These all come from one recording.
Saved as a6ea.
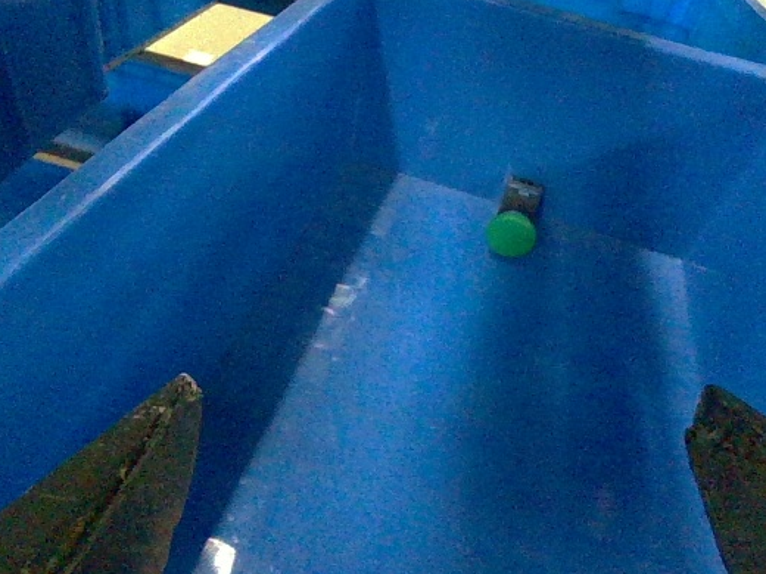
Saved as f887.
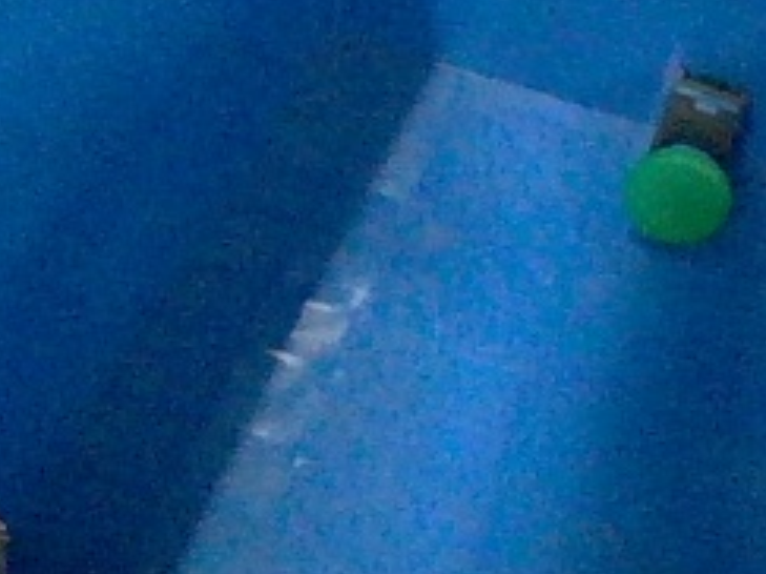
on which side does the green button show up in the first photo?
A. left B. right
B
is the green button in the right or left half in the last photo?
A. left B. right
B
